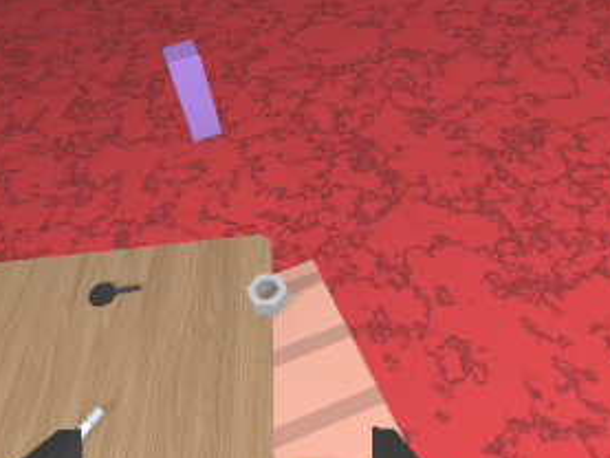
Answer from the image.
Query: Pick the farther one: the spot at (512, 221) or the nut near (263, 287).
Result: The spot at (512, 221)
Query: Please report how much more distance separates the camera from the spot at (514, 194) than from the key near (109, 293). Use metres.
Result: About 0.97 m
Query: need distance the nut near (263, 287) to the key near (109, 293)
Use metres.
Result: About 0.15 m
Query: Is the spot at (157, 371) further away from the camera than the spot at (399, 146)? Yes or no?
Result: No
